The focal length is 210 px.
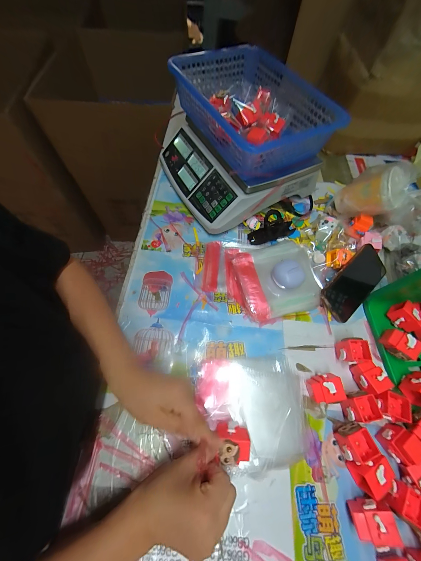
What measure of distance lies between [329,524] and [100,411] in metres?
0.351

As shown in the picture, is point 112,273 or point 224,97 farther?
point 112,273

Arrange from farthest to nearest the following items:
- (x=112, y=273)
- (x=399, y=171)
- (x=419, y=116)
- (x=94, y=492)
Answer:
(x=112, y=273) → (x=419, y=116) → (x=399, y=171) → (x=94, y=492)

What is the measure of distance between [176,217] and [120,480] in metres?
0.466

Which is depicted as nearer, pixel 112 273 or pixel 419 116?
pixel 419 116

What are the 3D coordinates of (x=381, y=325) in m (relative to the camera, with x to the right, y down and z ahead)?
(0.317, 0.083, 0.397)

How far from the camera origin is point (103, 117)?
2.284ft

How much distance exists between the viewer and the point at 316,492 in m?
0.298

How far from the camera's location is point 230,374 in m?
0.350

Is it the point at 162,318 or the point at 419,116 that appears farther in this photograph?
the point at 419,116

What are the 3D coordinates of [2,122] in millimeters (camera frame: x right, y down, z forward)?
(-598, -456, 616)

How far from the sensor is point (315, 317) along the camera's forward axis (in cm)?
40.5

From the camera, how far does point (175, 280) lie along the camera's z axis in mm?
424

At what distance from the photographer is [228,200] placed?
42.3 centimetres

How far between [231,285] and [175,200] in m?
0.252

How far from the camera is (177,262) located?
17.21 inches

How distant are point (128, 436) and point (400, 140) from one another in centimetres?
90.9

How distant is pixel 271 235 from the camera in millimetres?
451

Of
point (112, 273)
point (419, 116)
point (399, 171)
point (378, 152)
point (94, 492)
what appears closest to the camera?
point (94, 492)

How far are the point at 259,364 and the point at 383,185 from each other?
401 mm

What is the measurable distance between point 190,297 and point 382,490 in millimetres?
378

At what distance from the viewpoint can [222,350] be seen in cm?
37.2

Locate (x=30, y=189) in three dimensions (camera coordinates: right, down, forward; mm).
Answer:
(-680, -345, 808)
